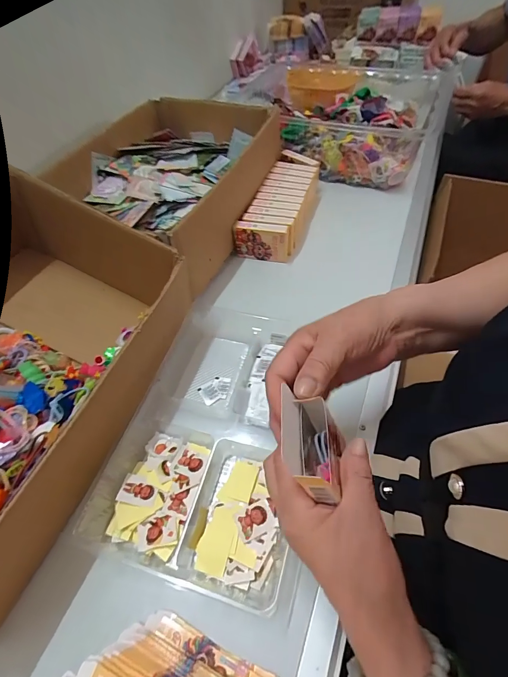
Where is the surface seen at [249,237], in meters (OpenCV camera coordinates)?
(-0.008, -0.176, 0.570)

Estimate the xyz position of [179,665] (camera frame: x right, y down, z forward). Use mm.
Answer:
(-63, 277, 277)

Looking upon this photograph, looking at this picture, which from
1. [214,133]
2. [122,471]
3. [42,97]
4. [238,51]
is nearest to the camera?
[122,471]

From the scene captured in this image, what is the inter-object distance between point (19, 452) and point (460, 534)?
1.225ft

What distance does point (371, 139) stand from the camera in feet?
2.263

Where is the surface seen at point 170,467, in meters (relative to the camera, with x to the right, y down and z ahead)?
(-0.097, 0.149, 0.377)

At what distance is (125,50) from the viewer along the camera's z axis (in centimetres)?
116.1

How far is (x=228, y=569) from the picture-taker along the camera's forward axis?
1.053 feet

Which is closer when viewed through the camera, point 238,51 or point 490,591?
point 490,591

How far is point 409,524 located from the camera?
0.938 ft

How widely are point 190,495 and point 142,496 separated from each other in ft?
0.175

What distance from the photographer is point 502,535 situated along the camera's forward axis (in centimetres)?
17.7

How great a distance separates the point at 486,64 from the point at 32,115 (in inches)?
75.28

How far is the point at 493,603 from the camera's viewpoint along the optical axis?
201mm

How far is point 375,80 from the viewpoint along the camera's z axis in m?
0.855

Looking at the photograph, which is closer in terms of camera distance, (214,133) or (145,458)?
(145,458)

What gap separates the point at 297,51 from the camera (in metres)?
1.235

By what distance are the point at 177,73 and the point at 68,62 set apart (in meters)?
0.519

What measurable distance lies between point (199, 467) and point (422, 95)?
1.206 metres

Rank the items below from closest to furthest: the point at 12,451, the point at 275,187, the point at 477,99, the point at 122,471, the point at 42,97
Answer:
the point at 12,451, the point at 122,471, the point at 275,187, the point at 477,99, the point at 42,97

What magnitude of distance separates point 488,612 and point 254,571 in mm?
195

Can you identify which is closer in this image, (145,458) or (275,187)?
(145,458)

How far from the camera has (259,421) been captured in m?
0.414
